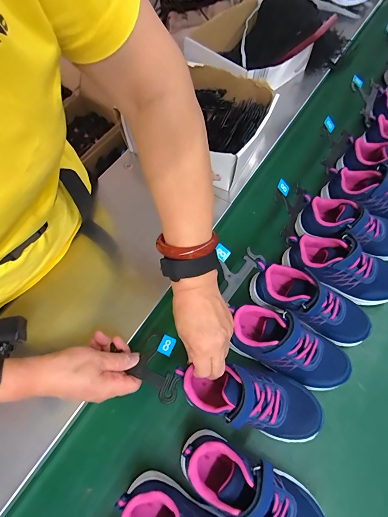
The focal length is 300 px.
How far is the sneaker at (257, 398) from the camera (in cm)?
35.6
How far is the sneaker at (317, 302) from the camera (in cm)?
42.0
